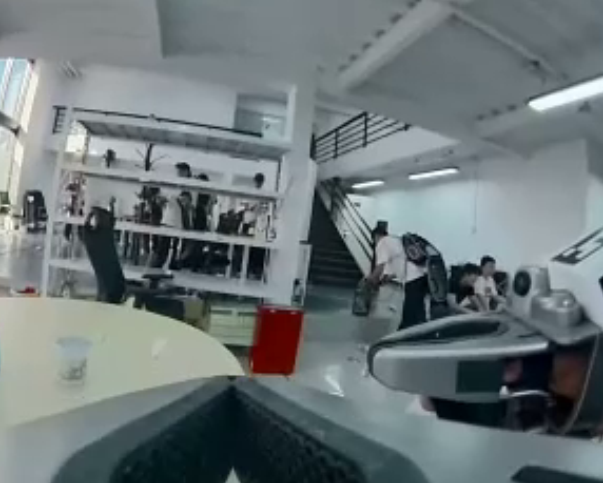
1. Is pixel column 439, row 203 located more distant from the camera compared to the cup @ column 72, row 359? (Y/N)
Y
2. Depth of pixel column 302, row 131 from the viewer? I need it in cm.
306.8
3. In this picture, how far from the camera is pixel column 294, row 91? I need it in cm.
305.3
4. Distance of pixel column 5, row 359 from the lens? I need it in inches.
19.5
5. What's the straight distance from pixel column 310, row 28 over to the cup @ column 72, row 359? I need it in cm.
290.3
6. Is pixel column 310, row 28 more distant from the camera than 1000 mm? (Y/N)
Y
